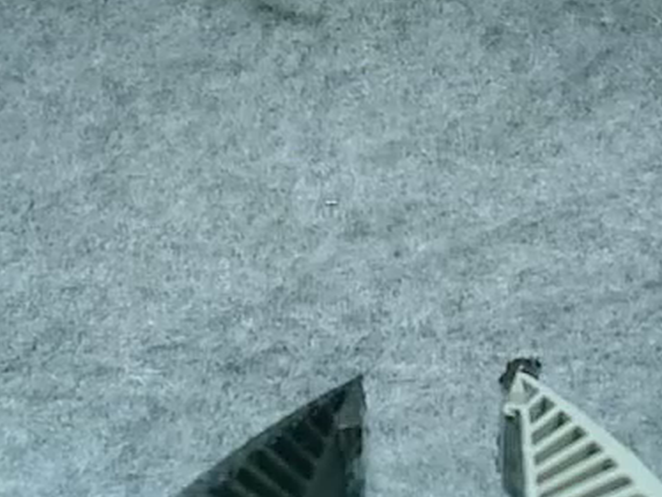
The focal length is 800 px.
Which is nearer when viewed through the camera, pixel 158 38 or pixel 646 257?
pixel 646 257

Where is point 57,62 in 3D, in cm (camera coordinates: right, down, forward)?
(-8.2, -5.6, 25.1)

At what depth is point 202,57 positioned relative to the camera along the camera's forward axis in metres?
0.240

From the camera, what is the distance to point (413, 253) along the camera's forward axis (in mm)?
202

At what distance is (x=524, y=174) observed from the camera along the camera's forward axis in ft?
0.663

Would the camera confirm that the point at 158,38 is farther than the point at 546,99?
Yes

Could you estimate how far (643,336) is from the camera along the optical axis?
18.0cm

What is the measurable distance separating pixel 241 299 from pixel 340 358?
31 mm

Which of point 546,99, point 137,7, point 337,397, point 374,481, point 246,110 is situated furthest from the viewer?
point 137,7

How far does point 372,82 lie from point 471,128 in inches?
1.25

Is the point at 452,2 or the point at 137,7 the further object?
the point at 137,7

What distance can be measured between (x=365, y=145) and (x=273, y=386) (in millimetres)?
69

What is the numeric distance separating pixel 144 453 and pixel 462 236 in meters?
0.096

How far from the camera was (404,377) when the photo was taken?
19.0 centimetres

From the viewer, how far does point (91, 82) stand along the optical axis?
0.807ft

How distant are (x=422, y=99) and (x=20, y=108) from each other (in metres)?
0.121

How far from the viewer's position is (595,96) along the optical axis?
20.5cm

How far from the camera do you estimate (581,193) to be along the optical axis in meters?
0.197

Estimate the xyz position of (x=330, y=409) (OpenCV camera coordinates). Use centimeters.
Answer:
(0.0, 2.5, 12.4)

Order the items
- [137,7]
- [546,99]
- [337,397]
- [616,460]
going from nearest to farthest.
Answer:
1. [616,460]
2. [337,397]
3. [546,99]
4. [137,7]

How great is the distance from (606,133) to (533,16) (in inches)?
1.61

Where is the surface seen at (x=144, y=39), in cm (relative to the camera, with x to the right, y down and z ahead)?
(-5.5, -6.2, 24.7)

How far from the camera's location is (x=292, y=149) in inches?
8.70
